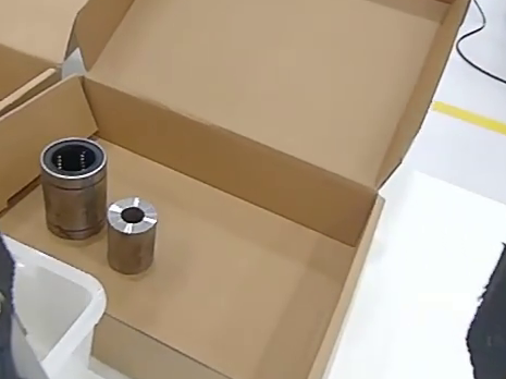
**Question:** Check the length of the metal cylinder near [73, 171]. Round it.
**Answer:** Probably 8 cm.

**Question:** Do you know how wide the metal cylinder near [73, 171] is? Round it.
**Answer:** roughly 5 cm

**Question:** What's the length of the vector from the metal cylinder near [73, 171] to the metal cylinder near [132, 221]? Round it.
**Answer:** Approximately 7 cm.

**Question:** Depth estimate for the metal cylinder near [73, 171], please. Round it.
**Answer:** Roughly 43 cm from the viewpoint.

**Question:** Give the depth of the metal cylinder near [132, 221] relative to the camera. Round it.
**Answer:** The depth is 41 cm.

